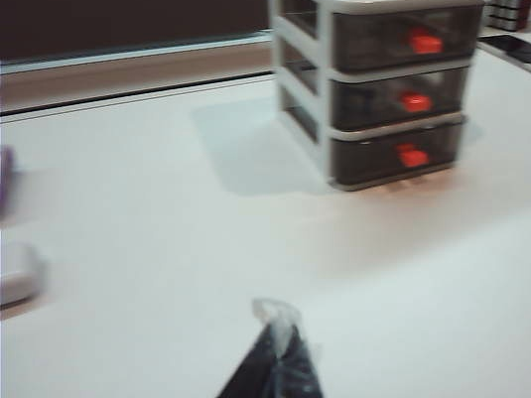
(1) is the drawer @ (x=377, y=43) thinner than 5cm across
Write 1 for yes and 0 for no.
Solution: 1
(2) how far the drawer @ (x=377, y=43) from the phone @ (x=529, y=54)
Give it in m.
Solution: 0.464
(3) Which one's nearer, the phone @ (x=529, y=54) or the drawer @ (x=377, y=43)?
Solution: drawer
